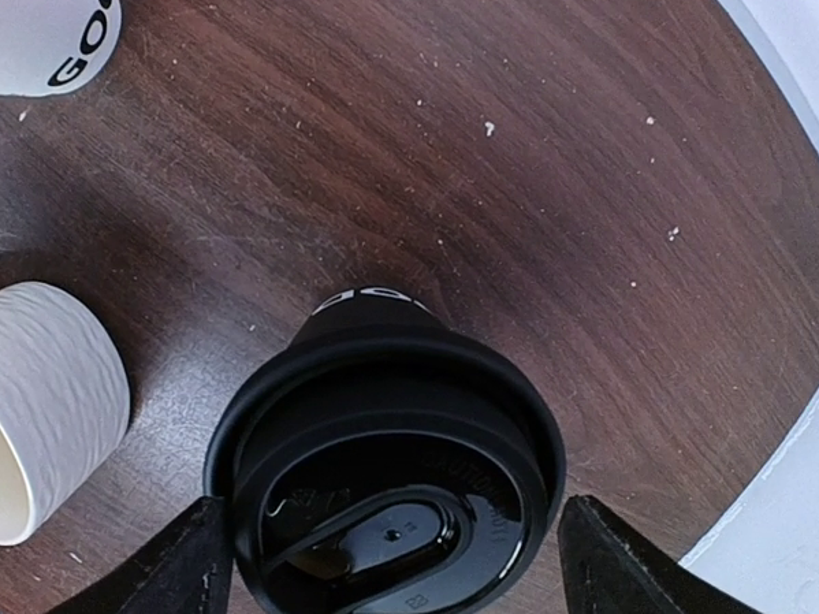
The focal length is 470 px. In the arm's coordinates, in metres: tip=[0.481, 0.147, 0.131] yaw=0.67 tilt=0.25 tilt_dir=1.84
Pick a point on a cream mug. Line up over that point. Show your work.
Cream mug: at (37, 395)
Spot straight below the gripper: (397, 530)
Offset right in the picture ≈ -0.126 m
Offset up in the picture ≈ 0.009 m
Picture right, in the arm's axes = (cos(yaw), sin(yaw)) = (cos(0.67), sin(0.67)) = (0.784, 0.621)
Picture up, in the arm's axes = (-sin(yaw), cos(yaw)) = (-0.621, 0.784)
Move = offset right · picture right + offset up · picture up = -0.126 · (0.784, 0.621) + 0.009 · (-0.621, 0.784) = (-0.104, -0.071) m
Target = tip + move = (0.481, 0.147) + (-0.104, -0.071) = (0.377, 0.076) m
Distance to move = √((-0.104)² + (-0.071)²) = 0.126 m
Lined up to begin with (within 0.02 m)? 0.126 ≥ 0.02, so no
